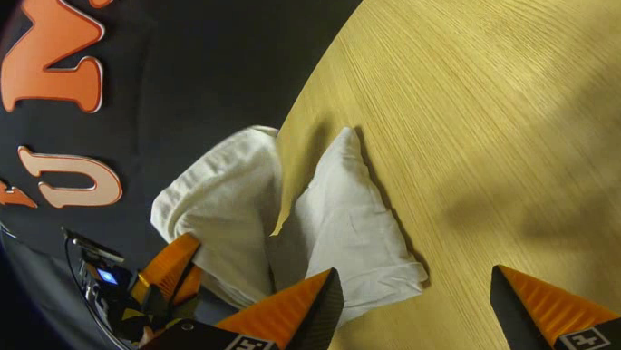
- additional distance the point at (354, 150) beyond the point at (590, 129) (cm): 22.6
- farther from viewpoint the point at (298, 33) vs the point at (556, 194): point at (298, 33)
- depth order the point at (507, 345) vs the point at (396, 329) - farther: point at (396, 329)
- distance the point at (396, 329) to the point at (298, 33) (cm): 52.4
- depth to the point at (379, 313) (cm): 30.8
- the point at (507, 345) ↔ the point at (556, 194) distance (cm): 14.8
